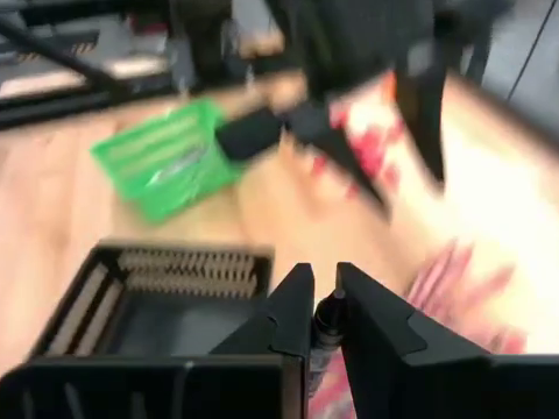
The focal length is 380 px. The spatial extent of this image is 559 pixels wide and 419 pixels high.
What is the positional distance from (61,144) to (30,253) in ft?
0.666

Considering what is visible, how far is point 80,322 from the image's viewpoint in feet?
0.976

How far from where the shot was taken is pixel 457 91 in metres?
0.573

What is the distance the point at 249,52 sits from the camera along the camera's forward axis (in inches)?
25.88

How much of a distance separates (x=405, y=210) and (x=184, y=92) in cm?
40.1

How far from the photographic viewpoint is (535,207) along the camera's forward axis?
0.392 metres

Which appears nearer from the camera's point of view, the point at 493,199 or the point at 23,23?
the point at 493,199

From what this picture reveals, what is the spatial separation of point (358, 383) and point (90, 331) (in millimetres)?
285

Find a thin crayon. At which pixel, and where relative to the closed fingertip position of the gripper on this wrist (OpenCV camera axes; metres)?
(325, 317), offset (-0.003, 0.007, -0.016)

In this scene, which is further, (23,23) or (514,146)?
(23,23)

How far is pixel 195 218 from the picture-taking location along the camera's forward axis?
414 millimetres

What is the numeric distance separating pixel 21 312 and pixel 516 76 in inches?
105.50

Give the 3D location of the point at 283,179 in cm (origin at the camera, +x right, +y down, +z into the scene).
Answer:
(0.6, -3.5, 45.1)

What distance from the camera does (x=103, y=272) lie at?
324 mm

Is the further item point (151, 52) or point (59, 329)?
point (151, 52)

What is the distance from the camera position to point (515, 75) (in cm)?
224.2

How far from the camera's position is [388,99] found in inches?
22.37

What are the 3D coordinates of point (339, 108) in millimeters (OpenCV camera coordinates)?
(89, -149, 556)
